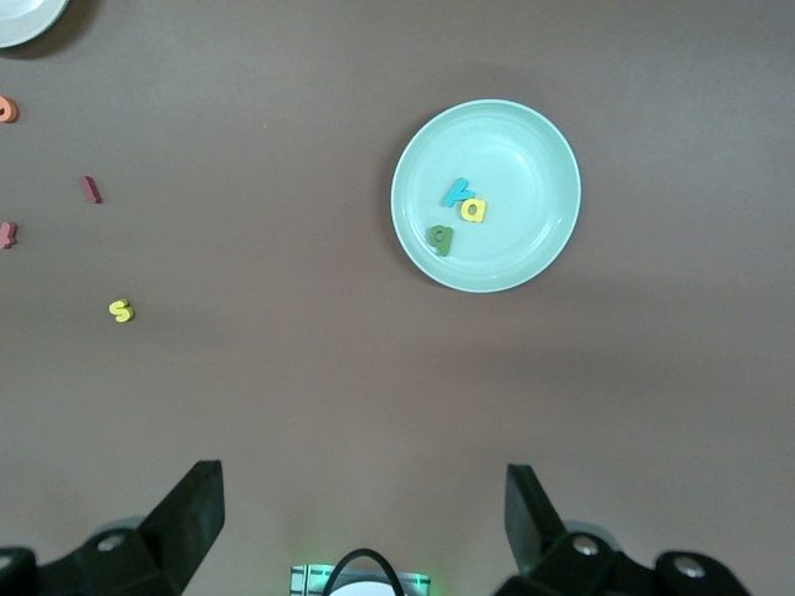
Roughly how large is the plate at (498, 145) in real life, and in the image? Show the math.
Physical size ≈ 19.9 cm
Edge pixels: (486, 99), (486, 292)
Size in pixels = 292 - 99 = 193 px
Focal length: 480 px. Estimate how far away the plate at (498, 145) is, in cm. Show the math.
Depth = focal length · physical size / size in pixels = 480 · 19.9 / 193 = 49.5 cm
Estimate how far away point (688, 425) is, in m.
0.610
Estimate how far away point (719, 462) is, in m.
0.627
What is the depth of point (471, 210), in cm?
52.2
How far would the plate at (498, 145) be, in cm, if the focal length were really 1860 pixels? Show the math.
Depth = focal length · physical size / size in pixels = 1860 · 19.9 / 193 = 191.8 cm
